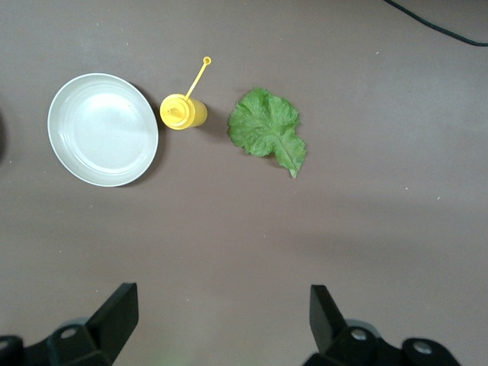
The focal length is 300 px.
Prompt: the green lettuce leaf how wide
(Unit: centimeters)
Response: 14.3 cm.

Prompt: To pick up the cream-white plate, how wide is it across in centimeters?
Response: 19.6 cm.

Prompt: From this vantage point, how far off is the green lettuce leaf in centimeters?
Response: 51.7 cm.

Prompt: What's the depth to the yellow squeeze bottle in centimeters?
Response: 38.4 cm.

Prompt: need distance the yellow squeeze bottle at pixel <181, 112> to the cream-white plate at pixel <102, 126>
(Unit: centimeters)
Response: 23.4 cm.

